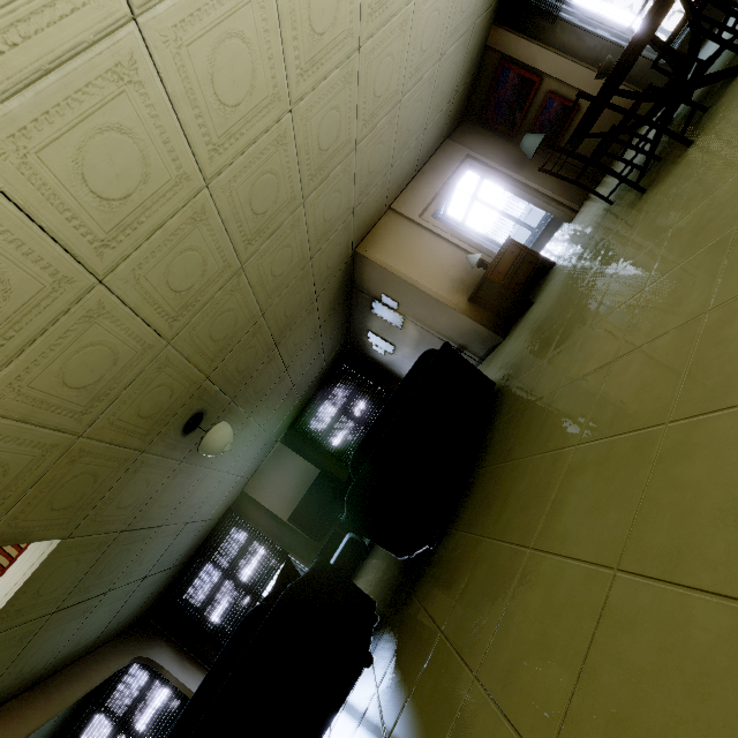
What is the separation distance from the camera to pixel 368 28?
3.29 metres

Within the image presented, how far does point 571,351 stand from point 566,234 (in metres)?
4.76

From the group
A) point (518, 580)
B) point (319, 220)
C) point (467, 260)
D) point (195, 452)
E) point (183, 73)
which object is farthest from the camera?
point (467, 260)

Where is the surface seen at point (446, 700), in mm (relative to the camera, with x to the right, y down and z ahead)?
(299, 1274, 1418)

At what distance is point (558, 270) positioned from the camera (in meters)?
4.87

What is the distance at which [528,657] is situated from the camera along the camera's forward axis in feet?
3.76

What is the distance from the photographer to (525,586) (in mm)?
1386

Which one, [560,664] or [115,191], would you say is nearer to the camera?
[560,664]

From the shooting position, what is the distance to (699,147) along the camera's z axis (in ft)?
8.32

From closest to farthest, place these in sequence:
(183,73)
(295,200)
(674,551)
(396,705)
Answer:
(674,551), (396,705), (183,73), (295,200)

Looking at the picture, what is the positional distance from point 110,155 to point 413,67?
12.8 feet

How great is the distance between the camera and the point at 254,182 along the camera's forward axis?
3115mm

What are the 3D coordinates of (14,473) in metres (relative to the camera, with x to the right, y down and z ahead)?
(-2.53, 0.74, 2.63)

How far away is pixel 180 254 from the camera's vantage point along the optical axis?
2842 mm

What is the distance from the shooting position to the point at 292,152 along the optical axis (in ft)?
10.9

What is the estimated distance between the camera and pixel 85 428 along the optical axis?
9.84ft

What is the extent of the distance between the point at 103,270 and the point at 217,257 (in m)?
1.02

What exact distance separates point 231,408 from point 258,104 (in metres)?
3.82

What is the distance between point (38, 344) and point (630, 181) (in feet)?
15.1

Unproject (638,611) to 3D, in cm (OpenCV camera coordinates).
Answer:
(65, 59, 90)

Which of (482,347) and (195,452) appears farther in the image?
(482,347)

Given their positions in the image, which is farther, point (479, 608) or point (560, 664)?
point (479, 608)

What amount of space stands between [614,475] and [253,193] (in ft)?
10.7
